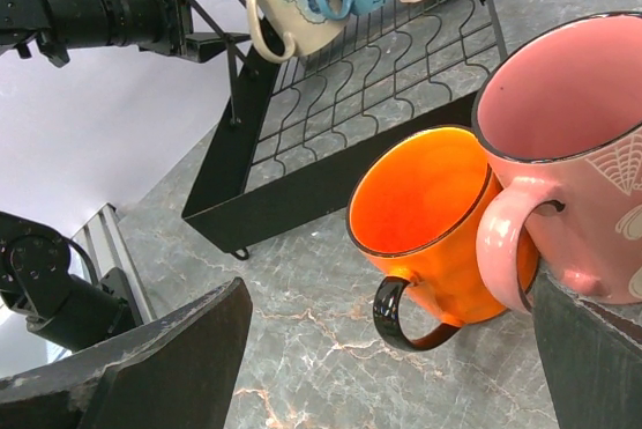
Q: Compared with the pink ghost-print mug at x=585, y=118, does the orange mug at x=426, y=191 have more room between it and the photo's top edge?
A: yes
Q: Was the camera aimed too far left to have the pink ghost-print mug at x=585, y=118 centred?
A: yes
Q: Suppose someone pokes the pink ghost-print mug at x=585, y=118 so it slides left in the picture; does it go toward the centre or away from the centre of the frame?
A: toward the centre
